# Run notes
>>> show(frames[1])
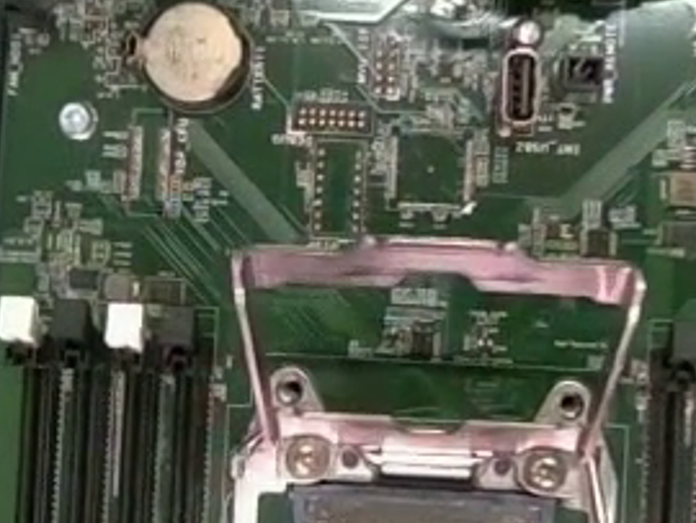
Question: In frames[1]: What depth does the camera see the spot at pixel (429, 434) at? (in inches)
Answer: roughly 7.8 in

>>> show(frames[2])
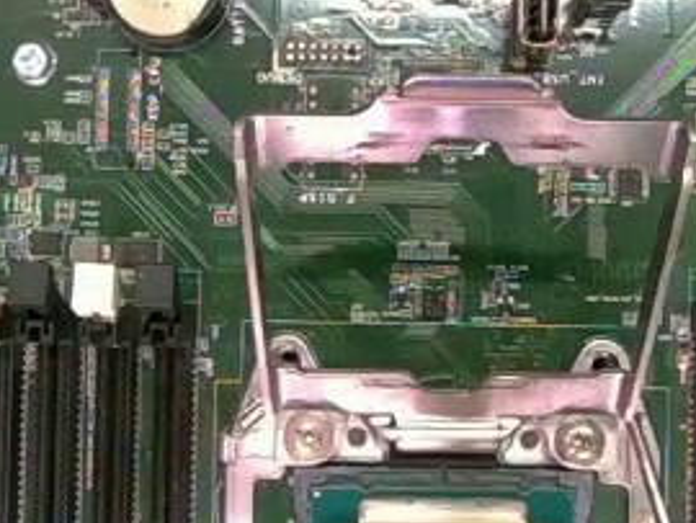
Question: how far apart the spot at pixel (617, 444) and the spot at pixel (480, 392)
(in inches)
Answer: roughly 1.0 in

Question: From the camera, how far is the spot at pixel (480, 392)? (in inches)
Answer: roughly 6.9 in

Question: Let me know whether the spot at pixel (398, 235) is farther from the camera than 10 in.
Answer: no

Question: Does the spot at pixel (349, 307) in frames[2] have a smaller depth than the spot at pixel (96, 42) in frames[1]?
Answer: yes

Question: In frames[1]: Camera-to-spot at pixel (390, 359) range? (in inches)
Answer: roughly 8.1 in

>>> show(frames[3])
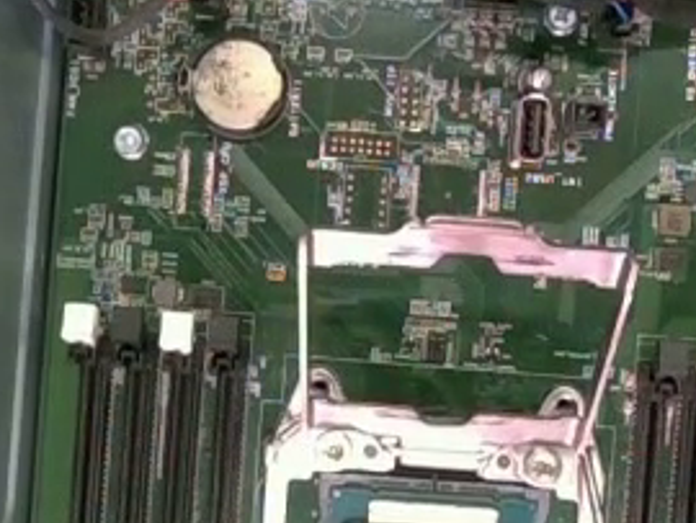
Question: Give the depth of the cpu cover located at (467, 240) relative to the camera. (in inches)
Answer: roughly 8.9 in

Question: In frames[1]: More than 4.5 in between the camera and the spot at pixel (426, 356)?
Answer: yes

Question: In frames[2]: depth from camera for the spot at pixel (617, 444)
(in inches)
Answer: roughly 6.9 in

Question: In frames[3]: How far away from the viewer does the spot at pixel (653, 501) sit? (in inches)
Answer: roughly 8.9 in

